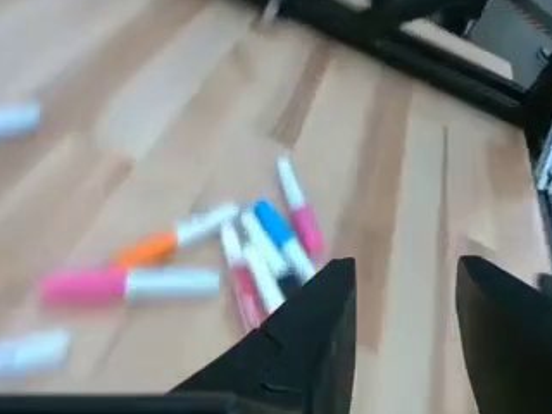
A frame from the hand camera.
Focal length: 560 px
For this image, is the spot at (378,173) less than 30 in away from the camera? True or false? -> True
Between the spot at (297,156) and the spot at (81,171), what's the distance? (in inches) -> ~6 in
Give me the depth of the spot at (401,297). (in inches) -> ~14 in
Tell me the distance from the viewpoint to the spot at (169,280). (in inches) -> ~12 in
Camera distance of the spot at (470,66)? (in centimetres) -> ~62 cm
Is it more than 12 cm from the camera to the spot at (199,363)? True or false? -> True
